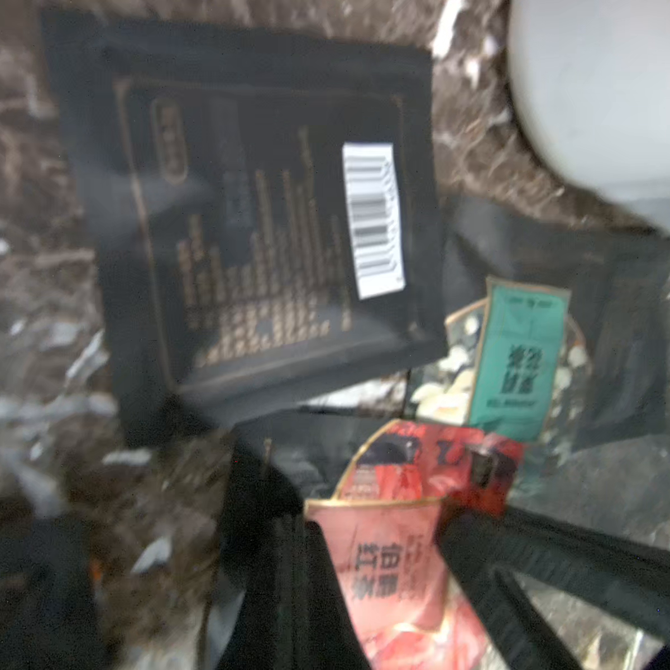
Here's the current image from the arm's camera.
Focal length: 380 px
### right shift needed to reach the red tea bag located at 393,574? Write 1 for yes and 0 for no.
1

